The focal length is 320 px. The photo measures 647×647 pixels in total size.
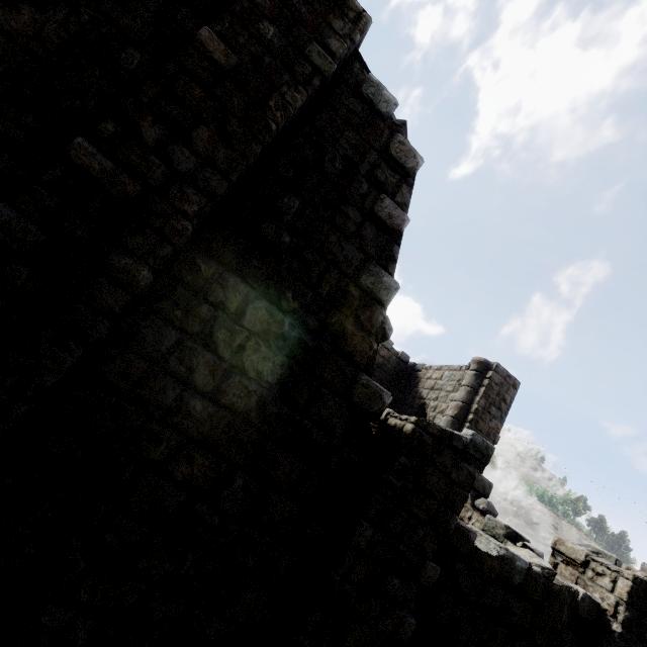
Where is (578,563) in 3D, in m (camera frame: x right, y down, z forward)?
(4.77, 4.48, 6.04)

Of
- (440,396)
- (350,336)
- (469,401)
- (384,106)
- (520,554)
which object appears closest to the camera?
(350,336)

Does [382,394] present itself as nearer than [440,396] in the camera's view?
Yes

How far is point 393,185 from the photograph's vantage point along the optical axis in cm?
497

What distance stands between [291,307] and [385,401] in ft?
6.17

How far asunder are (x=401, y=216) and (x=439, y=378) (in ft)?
33.0

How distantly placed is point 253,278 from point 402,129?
3419 mm

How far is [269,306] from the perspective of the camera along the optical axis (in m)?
4.20

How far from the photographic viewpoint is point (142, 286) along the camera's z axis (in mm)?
3369

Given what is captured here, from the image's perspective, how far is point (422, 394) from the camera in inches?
539

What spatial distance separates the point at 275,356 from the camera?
164 inches

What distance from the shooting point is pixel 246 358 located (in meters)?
4.05

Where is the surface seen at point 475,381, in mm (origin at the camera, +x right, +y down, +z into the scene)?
(5214, 1992, 11086)

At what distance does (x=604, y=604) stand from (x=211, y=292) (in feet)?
26.7

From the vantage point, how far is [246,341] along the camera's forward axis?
4.06 meters

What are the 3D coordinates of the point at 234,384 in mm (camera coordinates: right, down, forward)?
(-1100, 752, 3977)

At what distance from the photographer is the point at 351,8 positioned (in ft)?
14.7

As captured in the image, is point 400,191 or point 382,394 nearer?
point 382,394

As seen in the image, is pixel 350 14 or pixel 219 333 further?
pixel 350 14

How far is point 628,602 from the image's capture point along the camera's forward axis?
5289mm

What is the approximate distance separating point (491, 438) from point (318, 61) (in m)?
11.1

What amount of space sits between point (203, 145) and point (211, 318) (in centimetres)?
199

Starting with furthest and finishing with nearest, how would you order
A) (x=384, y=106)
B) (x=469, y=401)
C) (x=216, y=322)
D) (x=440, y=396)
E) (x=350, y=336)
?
1. (x=440, y=396)
2. (x=469, y=401)
3. (x=384, y=106)
4. (x=350, y=336)
5. (x=216, y=322)
